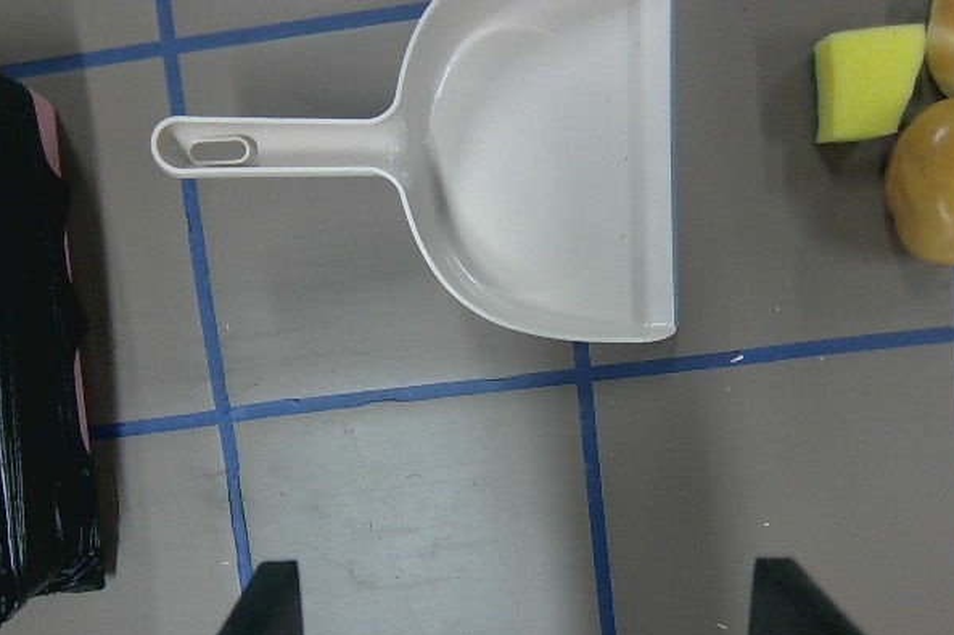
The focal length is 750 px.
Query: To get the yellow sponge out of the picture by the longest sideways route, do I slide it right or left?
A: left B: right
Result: A
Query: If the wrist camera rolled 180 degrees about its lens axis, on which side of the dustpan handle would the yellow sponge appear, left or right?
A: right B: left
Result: B
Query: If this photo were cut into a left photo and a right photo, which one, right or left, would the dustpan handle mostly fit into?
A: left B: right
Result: A
